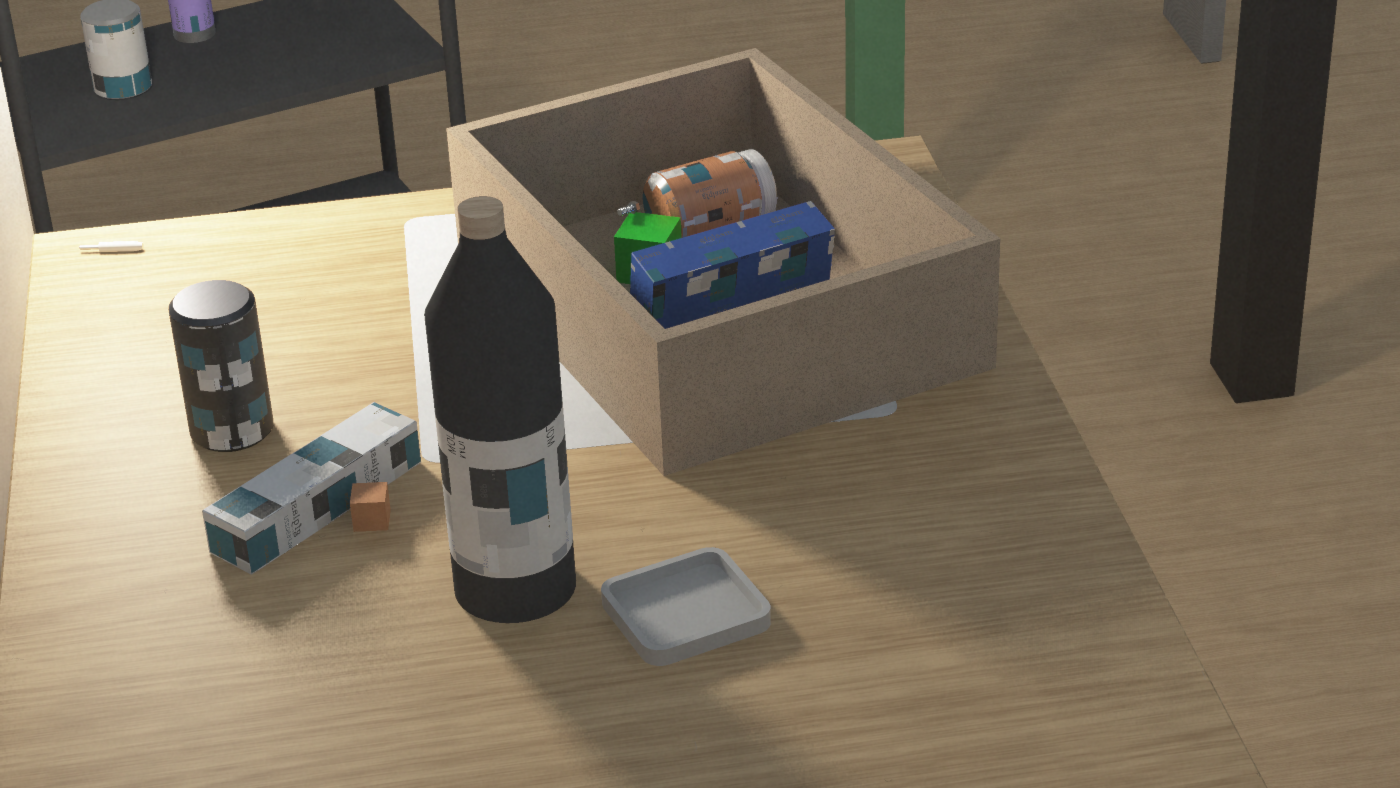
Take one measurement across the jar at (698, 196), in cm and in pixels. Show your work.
Real size: about 11.5 cm
Endpoints: (645, 211), (772, 176)
Apparent size = sqrt((772 - 645)^2 + (211 - 176)^2) = 132 px
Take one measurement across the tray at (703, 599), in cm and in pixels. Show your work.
Real size: about 10.4 cm
Endpoints: (619, 628), (752, 583)
Apparent size = sqrt((752 - 619)^2 + (628 - 583)^2) = 140 px
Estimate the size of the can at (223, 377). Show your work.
Real size: about 13.3 cm
Endpoints: (207, 281), (236, 450)
Apparent size = sqrt((236 - 207)^2 + (450 - 281)^2) = 171 px
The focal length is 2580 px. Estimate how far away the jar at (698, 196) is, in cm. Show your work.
Distance from the camera = focal length * real size / apparent size = 2580 * 11.5 / 132 = 224.8 cm
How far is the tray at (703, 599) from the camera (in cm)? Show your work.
Distance from the camera = focal length * real size / apparent size = 2580 * 10.4 / 140 = 191.7 cm
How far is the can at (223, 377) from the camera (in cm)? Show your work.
Distance from the camera = focal length * real size / apparent size = 2580 * 13.3 / 171 = 200.7 cm
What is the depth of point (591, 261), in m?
2.01
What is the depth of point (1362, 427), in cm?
366.2
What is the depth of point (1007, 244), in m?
4.13
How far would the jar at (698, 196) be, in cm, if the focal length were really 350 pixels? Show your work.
Distance from the camera = focal length * real size / apparent size = 350 * 11.5 / 132 = 30.5 cm
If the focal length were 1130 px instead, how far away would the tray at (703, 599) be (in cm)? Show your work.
Distance from the camera = focal length * real size / apparent size = 1130 * 10.4 / 140 = 83.9 cm
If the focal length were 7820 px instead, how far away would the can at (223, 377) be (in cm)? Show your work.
Distance from the camera = focal length * real size / apparent size = 7820 * 13.3 / 171 = 608.2 cm
